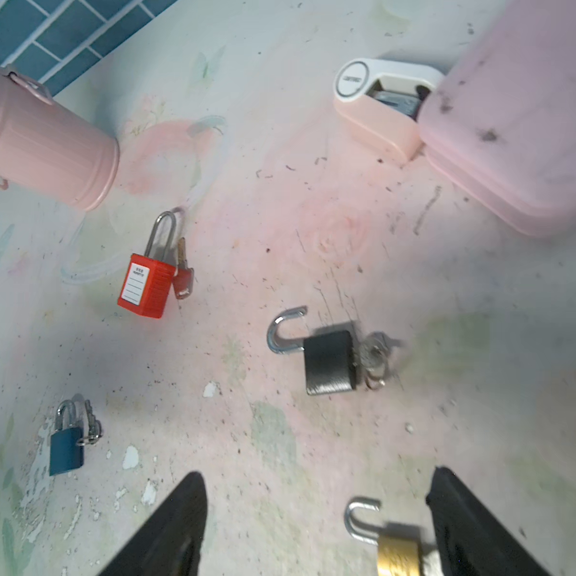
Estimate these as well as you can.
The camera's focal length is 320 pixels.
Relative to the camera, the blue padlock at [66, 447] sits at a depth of 29.9 cm.
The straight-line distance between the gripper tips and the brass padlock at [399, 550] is 9.5 cm.
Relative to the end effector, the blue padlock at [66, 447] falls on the left.
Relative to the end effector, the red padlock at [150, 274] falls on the left.
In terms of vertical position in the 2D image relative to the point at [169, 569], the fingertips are further up.
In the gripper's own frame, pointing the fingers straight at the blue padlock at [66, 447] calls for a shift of 22.6 cm to the left and 15.9 cm down.
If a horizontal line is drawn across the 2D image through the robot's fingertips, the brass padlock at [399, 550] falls below it.
